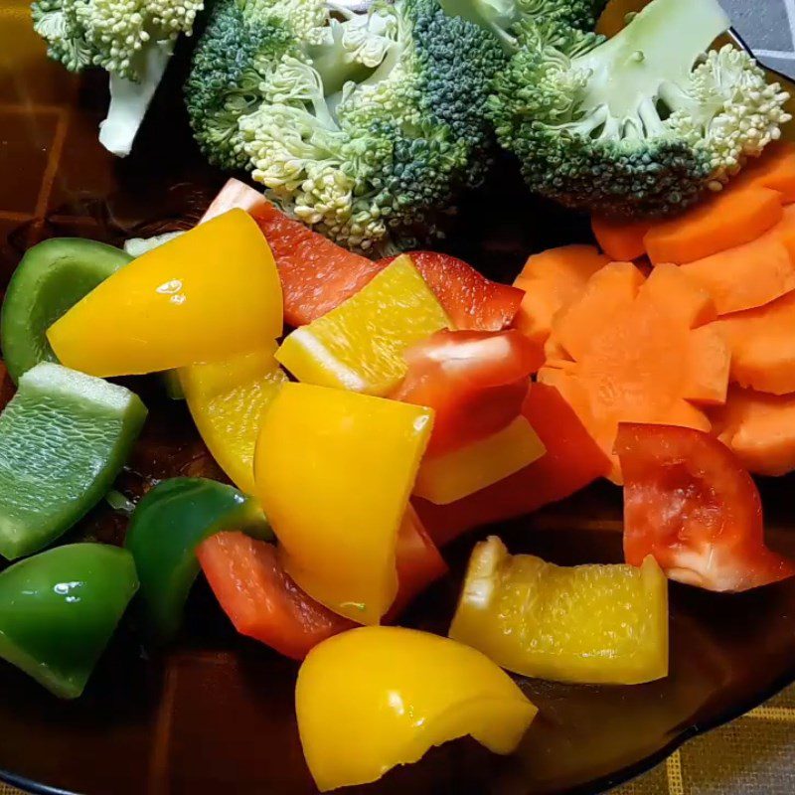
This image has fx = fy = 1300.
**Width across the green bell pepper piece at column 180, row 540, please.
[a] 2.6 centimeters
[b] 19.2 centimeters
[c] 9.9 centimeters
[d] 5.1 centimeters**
[a]

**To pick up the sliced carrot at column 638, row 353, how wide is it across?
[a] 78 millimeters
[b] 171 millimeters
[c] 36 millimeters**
[c]

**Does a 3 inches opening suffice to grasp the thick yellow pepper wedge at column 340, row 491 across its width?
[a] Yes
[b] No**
[a]

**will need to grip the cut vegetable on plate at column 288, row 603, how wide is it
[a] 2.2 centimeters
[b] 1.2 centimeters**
[a]

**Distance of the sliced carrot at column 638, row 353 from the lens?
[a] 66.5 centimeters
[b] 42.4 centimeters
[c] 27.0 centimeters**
[c]

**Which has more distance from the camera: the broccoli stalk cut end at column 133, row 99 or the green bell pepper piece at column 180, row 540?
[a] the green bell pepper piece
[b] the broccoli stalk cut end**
[b]

